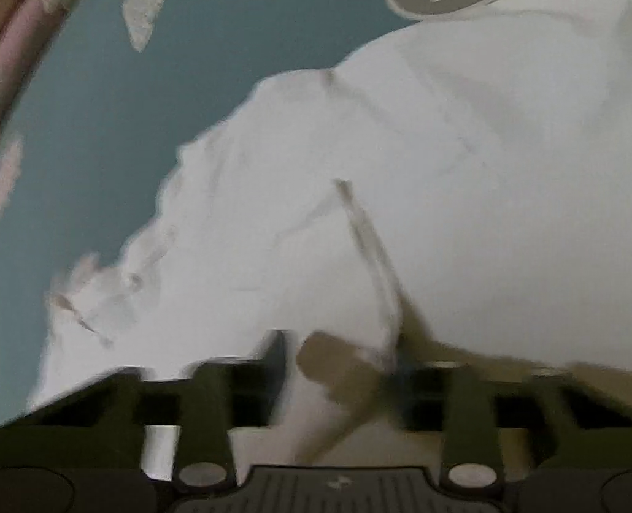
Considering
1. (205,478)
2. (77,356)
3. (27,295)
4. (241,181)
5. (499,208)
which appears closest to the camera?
(205,478)

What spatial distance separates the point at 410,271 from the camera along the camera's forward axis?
0.528 ft

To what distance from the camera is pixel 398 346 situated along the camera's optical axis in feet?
0.483

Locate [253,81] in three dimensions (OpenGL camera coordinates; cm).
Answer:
(-3.6, 9.8, -24.4)

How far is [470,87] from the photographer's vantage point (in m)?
0.157

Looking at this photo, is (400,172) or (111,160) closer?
(400,172)

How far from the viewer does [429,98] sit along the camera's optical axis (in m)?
0.166

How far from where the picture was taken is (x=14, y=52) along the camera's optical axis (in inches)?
24.25

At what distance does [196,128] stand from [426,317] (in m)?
0.189

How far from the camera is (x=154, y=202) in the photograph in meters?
0.280

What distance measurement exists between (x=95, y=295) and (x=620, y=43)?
33.4cm

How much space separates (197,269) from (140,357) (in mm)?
70

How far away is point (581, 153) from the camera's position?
13.1 cm

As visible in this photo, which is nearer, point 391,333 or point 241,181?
point 391,333

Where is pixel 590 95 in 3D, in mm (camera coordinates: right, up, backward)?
(95, 55, -131)

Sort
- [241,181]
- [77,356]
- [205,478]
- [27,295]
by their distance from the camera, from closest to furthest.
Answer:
[205,478], [241,181], [77,356], [27,295]

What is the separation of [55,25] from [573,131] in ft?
2.634

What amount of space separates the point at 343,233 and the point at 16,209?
0.510 metres

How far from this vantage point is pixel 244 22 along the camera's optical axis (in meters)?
0.265

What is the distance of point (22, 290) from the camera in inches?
16.77

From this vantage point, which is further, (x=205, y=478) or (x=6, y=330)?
(x=6, y=330)

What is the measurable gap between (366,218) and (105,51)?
39.8cm

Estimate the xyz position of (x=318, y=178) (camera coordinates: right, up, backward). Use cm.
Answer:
(0.1, 3.3, -19.3)
